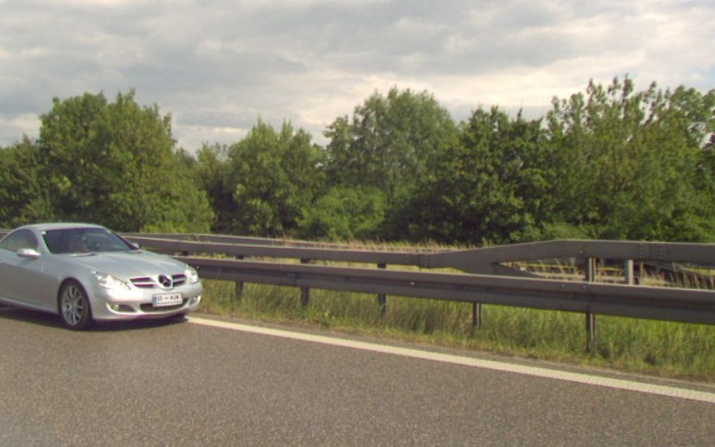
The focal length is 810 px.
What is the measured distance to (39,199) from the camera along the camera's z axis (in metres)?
63.0

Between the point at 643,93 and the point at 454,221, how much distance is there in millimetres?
9999

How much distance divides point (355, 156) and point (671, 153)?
54.6ft

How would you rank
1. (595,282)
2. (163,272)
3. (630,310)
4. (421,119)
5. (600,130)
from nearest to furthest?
(630,310), (595,282), (163,272), (600,130), (421,119)

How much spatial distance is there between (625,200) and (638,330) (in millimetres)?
28581

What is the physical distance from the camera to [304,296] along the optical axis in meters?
11.1

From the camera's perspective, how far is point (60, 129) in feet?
207

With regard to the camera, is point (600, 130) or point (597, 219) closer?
point (597, 219)

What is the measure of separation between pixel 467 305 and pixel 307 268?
83.4 inches

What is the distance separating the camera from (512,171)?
36.3 meters

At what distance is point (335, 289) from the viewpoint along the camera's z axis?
10441 millimetres

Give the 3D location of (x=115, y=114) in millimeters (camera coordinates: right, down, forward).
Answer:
(-18790, -8245, 61061)

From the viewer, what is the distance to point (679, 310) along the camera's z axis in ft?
25.8

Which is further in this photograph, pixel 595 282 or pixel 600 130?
pixel 600 130

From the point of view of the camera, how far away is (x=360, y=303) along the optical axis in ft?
35.0

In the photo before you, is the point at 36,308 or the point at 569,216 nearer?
the point at 36,308

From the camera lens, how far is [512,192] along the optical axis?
36.7 metres

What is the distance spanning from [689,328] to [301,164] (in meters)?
40.9

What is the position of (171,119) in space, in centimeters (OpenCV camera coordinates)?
(-1379, -744, 5858)

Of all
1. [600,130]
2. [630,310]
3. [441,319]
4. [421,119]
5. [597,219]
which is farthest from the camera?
[421,119]

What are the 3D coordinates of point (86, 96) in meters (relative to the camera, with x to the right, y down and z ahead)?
(-23.61, -10.78, 68.09)

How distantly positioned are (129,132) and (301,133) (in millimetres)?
16491

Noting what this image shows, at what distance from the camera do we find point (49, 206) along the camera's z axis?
62576mm
